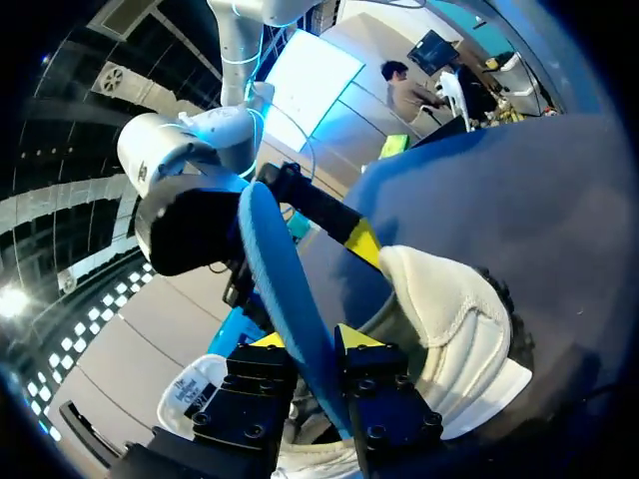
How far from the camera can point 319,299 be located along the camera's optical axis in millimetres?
451

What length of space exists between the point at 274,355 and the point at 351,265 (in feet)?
1.169

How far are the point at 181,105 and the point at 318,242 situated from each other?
497.9 centimetres

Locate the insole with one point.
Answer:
[285,280]

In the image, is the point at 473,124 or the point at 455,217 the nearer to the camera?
the point at 455,217

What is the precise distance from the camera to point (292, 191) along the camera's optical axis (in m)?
0.146

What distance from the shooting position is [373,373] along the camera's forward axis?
68 mm

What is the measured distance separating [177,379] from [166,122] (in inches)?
10.61

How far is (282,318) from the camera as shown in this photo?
7.5cm

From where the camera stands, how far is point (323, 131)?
6.120 ft

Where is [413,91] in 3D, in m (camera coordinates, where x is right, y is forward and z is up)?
(0.771, 1.233, 1.230)

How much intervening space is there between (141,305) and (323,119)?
2.719m

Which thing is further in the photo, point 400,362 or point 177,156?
point 177,156

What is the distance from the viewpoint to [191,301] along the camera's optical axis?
2.159m

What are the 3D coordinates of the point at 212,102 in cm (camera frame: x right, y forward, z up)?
(-252.9, 374.3, 340.9)

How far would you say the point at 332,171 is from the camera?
6.909 feet

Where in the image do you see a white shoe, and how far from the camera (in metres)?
(451,321), 0.059 metres

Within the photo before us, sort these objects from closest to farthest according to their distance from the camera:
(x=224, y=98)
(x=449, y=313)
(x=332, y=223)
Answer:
(x=449, y=313), (x=332, y=223), (x=224, y=98)

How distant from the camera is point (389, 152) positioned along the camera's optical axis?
1581 millimetres
